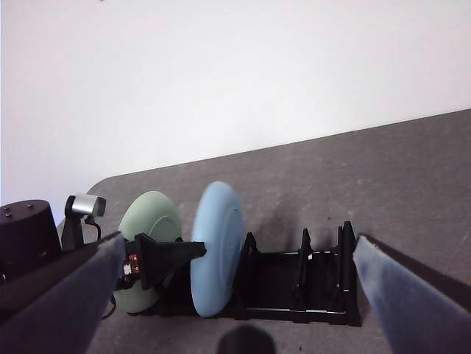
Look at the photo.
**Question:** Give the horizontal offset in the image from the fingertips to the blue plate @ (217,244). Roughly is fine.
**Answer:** left: 31 millimeters

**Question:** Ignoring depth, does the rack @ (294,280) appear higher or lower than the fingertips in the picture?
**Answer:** lower

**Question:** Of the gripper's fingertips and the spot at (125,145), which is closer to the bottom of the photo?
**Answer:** the gripper's fingertips

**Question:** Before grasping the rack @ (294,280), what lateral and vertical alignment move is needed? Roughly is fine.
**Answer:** right: 73 millimeters, down: 222 millimeters

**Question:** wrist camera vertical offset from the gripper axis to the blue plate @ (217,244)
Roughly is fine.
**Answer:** down: 173 millimeters

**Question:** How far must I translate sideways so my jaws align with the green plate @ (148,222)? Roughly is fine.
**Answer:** left: 143 millimeters

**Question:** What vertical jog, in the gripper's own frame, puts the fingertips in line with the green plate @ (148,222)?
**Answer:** down: 180 millimeters

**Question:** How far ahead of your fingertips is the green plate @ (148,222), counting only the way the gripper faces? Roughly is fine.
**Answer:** 337 millimeters

